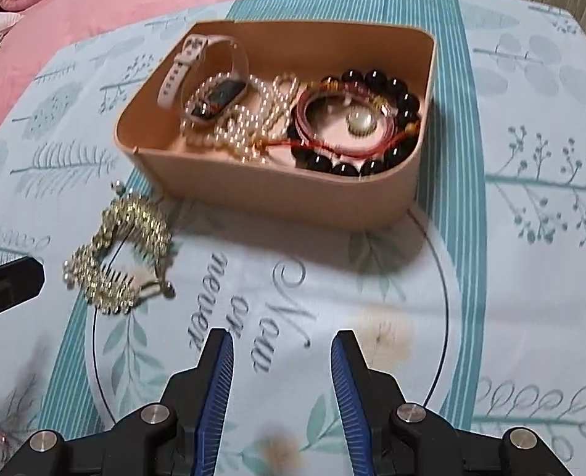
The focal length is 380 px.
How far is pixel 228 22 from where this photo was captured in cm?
24.0

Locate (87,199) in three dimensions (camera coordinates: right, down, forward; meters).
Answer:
(-0.153, -0.030, 0.251)

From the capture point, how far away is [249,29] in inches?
9.42

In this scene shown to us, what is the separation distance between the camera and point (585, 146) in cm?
18.8

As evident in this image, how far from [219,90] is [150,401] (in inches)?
8.30

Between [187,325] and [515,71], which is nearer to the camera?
[187,325]

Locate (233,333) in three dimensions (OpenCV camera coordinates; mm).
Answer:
(-29, 47, 181)

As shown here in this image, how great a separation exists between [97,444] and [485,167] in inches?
8.65

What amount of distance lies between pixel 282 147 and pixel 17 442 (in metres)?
0.26

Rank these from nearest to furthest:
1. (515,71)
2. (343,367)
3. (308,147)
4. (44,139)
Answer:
1. (343,367)
2. (308,147)
3. (515,71)
4. (44,139)

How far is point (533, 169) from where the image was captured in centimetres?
18.9

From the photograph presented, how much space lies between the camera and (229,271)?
0.20m

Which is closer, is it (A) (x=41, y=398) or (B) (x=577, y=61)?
(A) (x=41, y=398)

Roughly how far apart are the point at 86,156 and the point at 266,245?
0.19m

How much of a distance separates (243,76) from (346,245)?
0.15 meters

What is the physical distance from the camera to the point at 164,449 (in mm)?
69

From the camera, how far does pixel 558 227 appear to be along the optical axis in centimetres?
17.0

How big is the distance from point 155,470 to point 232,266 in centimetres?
14.0

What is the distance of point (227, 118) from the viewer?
245 mm

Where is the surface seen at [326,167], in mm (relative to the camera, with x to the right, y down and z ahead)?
(18, -38, 202)

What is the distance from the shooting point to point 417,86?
22.1 cm

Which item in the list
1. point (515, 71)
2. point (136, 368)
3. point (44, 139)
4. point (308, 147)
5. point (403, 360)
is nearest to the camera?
point (403, 360)

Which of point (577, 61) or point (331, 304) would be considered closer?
point (331, 304)
